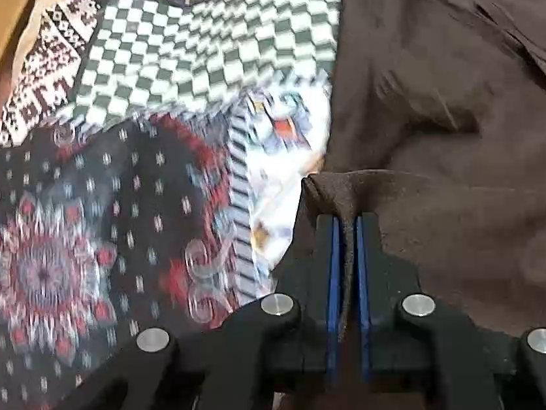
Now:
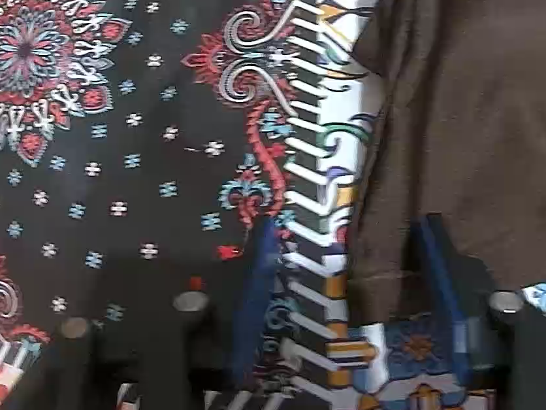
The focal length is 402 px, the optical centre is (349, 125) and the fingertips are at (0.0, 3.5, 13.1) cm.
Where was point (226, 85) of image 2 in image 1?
[193, 307]
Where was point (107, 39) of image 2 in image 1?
[103, 265]
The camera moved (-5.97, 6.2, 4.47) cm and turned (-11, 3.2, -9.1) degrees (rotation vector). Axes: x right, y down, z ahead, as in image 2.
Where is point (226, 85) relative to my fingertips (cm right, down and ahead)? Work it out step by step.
Match in image 1: (193, 307)
Lens distortion: too large to triangulate
Estimated depth ≈ 15.7 cm
Right of the camera ≈ -5.0 cm
Down from the camera ≈ -1.6 cm
Offset = (right, down, depth) − fingertips = (-5.0, -1.6, 15.7) − (0.0, 3.5, 13.1) = (-5.0, -5.1, 2.6) cm
Would closing now pinch that exact spot? no
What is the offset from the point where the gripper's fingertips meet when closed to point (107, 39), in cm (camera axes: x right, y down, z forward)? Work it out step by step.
Match in image 1: (103, 265)
Lens distortion: too large to triangulate
Estimated depth ≈ 16.1 cm
Right of the camera ≈ -11.3 cm
Down from the camera ≈ -4.0 cm
Offset = (right, down, depth) − fingertips = (-11.3, -4.0, 16.1) − (0.0, 3.5, 13.1) = (-11.3, -7.5, 3.0) cm
Would closing now pinch that exact spot? no
